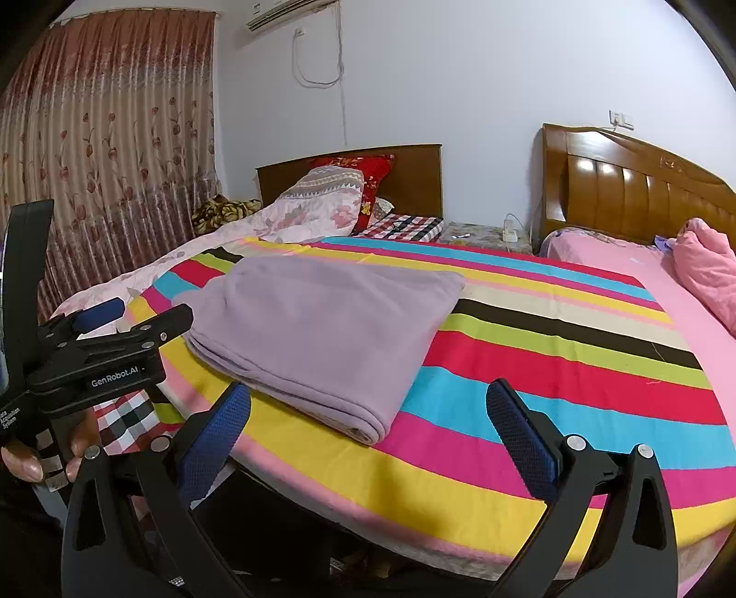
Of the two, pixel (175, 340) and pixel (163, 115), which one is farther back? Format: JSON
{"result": "pixel (163, 115)"}
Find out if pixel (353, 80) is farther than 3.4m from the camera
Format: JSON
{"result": false}
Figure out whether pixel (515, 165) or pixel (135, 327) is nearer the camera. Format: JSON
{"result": "pixel (135, 327)"}
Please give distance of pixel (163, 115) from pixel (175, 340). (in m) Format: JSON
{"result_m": 2.31}
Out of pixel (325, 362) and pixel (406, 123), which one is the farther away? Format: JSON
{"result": "pixel (406, 123)"}
